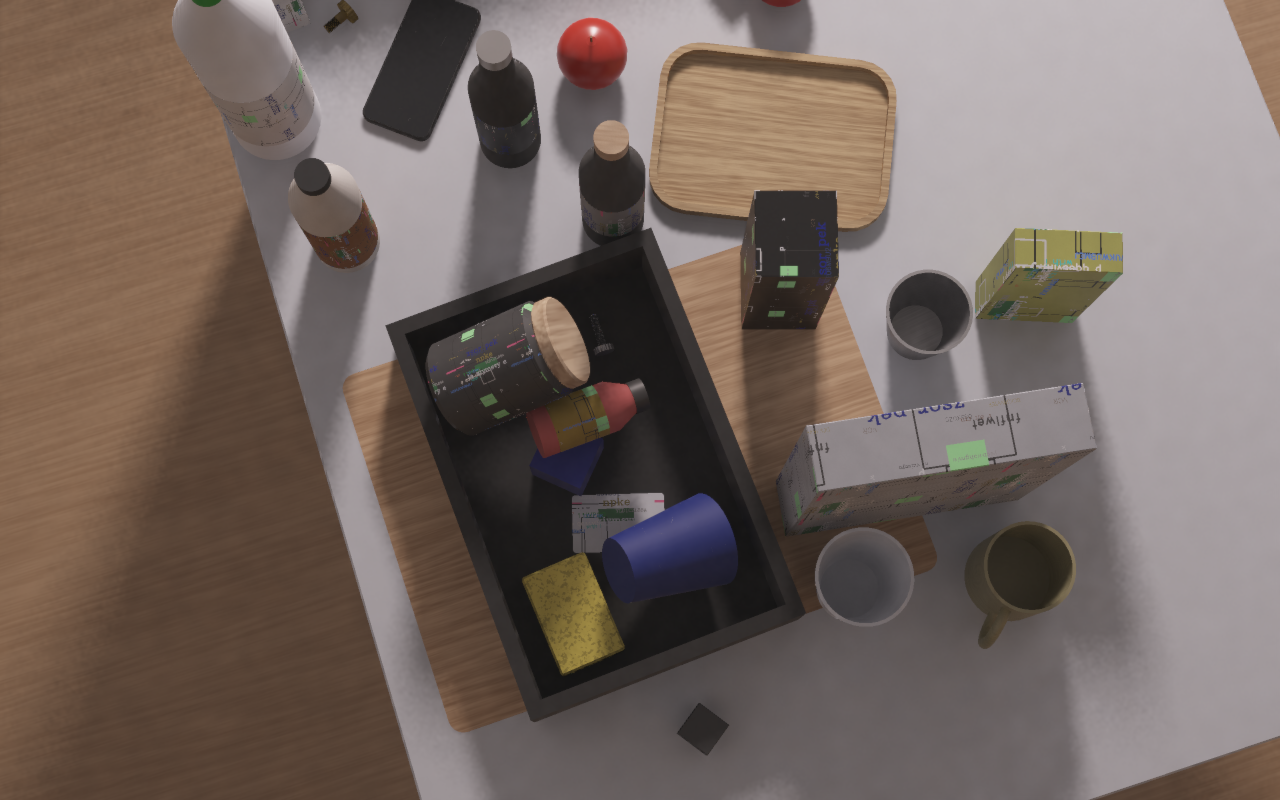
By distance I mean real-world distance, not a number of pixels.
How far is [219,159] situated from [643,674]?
4.052ft

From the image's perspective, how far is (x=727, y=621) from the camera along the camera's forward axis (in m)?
1.649

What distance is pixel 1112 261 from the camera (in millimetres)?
1536

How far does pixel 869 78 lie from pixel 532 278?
1.314 feet

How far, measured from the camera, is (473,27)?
5.761ft

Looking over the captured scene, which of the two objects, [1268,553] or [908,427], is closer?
[908,427]

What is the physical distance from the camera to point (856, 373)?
1699 mm

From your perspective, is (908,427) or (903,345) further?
(903,345)

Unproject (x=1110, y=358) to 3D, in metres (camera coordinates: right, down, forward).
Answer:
(0.449, -0.040, 1.704)

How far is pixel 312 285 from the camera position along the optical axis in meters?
1.712

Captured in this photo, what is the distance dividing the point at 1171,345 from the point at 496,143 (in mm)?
670

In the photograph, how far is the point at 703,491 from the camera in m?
1.673

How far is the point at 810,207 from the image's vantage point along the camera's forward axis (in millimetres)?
1530

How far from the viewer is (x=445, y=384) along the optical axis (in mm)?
1553

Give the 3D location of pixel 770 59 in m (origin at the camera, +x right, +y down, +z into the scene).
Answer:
(0.128, -0.334, 1.753)

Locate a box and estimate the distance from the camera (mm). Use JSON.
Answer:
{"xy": [932, 459], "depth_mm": 1392}

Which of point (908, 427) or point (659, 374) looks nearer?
point (908, 427)

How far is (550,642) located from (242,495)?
0.906 m
